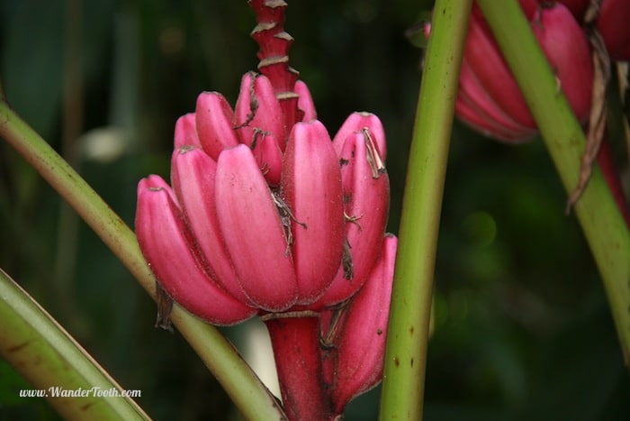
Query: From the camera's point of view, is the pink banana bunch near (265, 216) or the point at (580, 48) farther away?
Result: The point at (580, 48).
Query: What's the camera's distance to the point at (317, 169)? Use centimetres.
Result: Approximately 61.2 cm.
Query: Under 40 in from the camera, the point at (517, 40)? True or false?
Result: True.
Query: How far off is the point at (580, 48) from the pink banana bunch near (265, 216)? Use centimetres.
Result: Approximately 21.4 cm.
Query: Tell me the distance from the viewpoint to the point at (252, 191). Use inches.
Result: Approximately 23.8 in.
